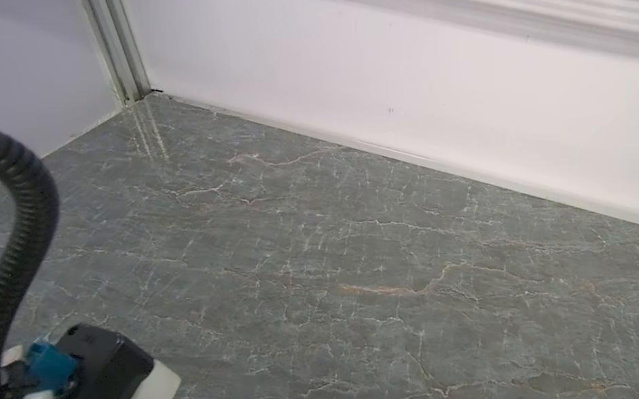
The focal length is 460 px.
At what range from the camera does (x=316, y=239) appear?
495 mm

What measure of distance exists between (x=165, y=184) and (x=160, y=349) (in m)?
0.211

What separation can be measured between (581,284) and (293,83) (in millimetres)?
439

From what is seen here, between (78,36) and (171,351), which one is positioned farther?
(78,36)

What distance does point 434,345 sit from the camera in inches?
15.12

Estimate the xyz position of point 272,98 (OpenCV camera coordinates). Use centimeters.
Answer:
(-5.7, -13.4, 68.2)

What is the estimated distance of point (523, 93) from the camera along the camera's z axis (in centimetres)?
48.1

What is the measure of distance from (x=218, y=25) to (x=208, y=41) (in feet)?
0.105

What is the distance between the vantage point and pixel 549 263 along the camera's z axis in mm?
427

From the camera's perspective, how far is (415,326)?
40.2 centimetres

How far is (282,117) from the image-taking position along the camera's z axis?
697mm

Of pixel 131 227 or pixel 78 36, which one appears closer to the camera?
pixel 131 227

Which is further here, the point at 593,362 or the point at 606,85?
the point at 606,85

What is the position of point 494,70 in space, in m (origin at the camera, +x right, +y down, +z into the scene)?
(0.199, -0.139, 0.486)

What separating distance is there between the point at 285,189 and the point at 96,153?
240mm

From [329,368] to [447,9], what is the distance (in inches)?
14.16

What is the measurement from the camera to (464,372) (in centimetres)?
36.2

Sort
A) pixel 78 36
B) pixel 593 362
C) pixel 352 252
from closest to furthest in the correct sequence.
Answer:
pixel 593 362 < pixel 352 252 < pixel 78 36

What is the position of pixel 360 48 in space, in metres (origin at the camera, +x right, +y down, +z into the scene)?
(0.054, -0.174, 0.564)

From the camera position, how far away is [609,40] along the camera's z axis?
1.321 feet

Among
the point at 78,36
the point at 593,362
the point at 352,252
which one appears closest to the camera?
the point at 593,362

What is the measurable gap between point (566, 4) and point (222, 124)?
460mm

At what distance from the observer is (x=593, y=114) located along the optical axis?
45.0 cm
